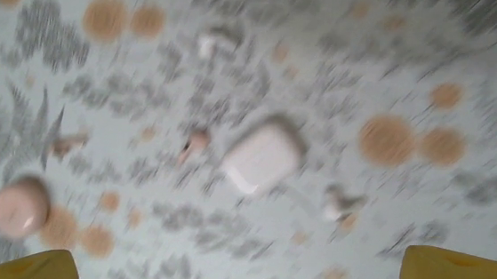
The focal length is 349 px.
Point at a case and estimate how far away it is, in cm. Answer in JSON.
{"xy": [261, 156], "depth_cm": 26.2}
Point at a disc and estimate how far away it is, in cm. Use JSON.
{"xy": [19, 207], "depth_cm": 30.6}
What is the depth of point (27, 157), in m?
0.321
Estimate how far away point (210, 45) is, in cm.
28.4
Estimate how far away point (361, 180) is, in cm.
26.8
